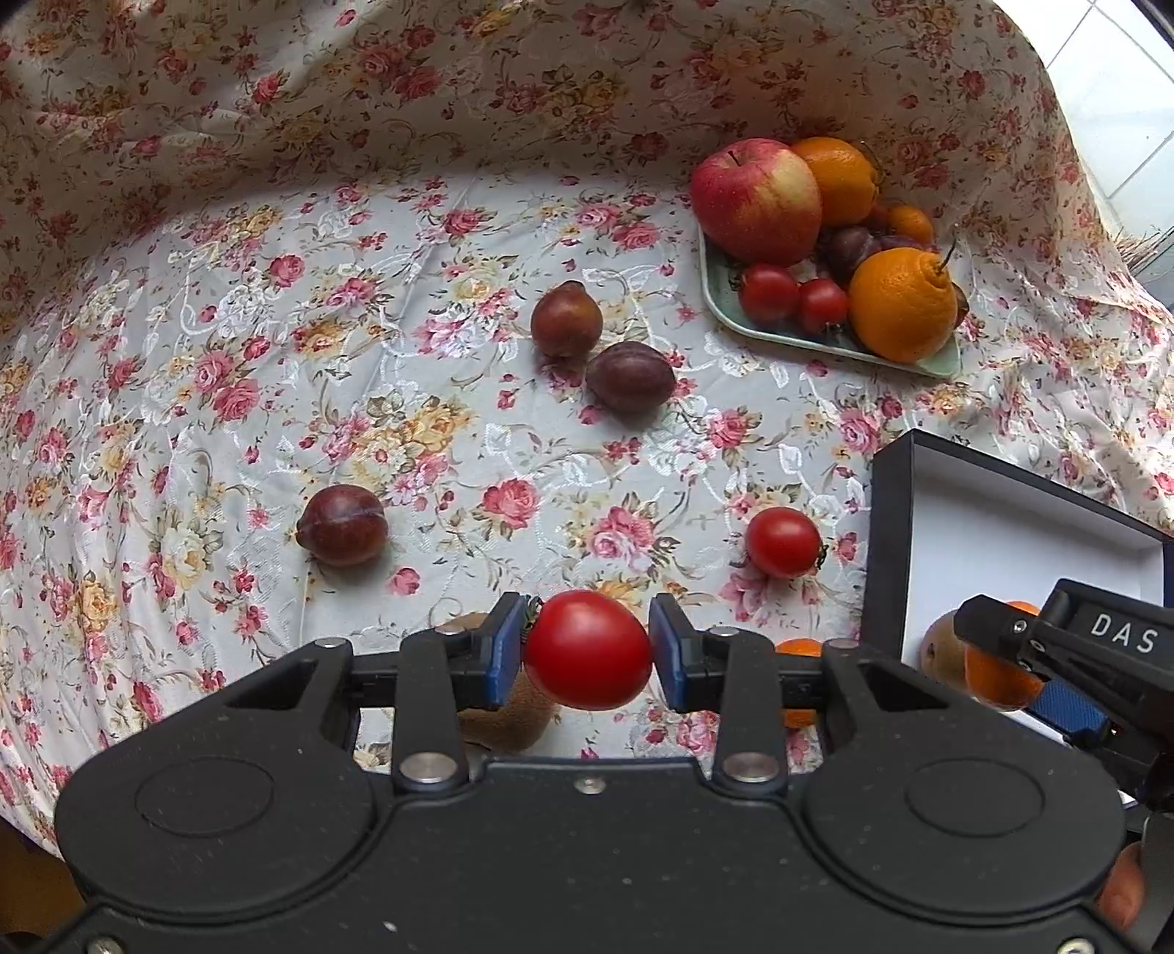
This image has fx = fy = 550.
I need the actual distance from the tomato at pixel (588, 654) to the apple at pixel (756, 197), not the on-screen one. Approx. 237 mm
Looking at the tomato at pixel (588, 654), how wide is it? Approx. 32 mm
